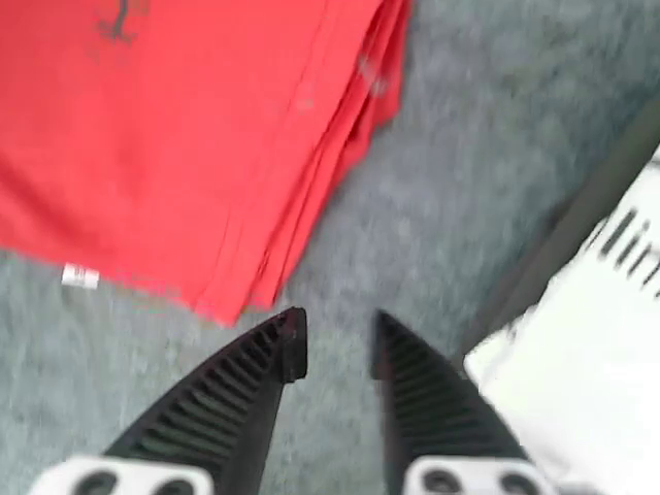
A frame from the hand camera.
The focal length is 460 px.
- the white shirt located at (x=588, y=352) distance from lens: 16.7 cm
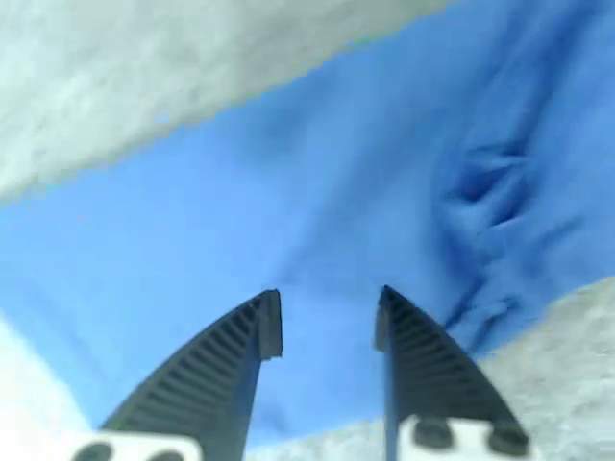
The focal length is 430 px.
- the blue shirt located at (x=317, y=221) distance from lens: 17.4 cm
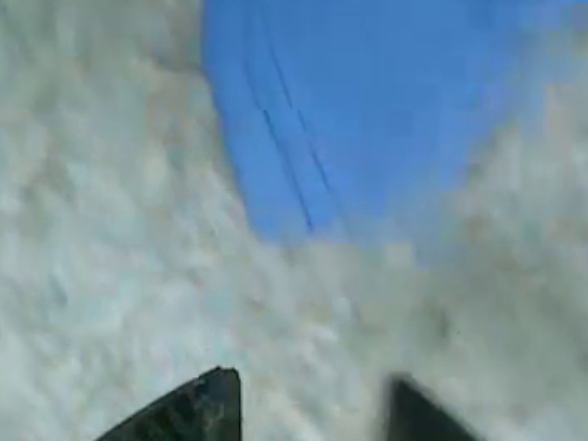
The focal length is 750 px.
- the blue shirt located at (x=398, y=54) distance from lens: 13.4 cm
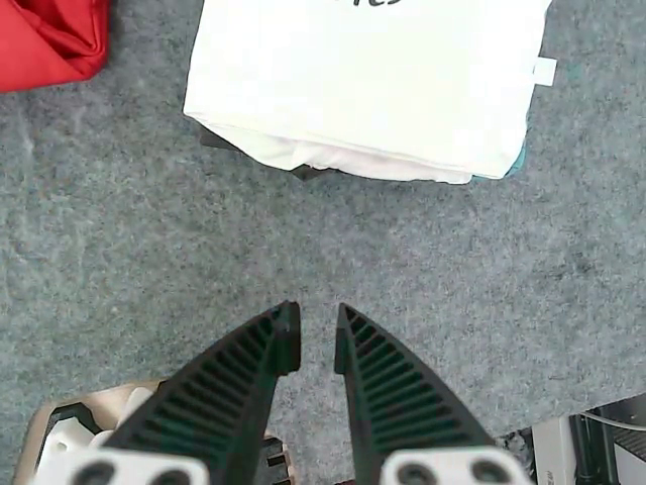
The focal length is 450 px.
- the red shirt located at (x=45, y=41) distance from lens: 19.8 cm
